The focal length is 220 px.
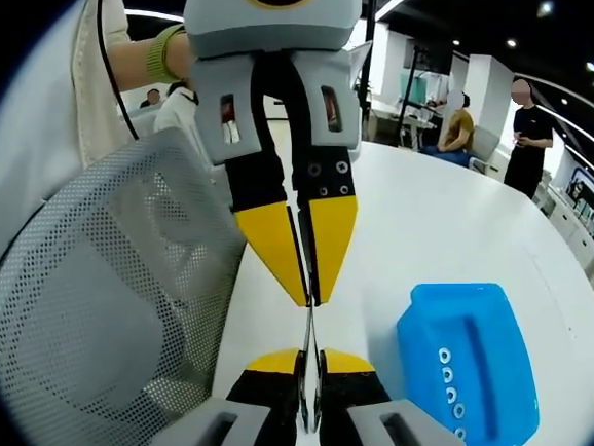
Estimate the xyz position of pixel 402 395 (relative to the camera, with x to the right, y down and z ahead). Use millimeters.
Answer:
(83, 136, 117)

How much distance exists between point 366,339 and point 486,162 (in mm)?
2227

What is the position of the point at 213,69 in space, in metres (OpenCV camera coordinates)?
(-0.041, -0.075, 0.079)

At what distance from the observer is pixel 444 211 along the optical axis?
34.2cm

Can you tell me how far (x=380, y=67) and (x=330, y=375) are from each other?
15.238ft

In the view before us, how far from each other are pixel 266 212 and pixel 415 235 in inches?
10.45

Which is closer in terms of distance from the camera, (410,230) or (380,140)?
(410,230)

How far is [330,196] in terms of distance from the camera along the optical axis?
0.086 m

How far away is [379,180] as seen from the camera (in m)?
0.407

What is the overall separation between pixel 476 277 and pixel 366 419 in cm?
28.8

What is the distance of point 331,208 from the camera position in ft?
0.280

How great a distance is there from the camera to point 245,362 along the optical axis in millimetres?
141

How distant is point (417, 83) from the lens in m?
1.314

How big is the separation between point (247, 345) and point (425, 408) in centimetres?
14.7

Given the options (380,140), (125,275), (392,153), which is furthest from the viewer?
(380,140)

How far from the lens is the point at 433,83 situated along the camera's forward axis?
5.392 feet

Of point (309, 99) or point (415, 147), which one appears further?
point (415, 147)

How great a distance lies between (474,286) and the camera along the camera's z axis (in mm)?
145

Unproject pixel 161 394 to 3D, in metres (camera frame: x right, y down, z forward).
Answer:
(-0.111, 0.130, 0.105)

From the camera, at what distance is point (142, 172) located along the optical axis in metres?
0.150

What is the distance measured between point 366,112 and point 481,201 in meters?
0.553

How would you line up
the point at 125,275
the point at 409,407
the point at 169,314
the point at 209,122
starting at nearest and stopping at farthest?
1. the point at 409,407
2. the point at 209,122
3. the point at 125,275
4. the point at 169,314

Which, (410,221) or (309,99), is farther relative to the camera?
(410,221)
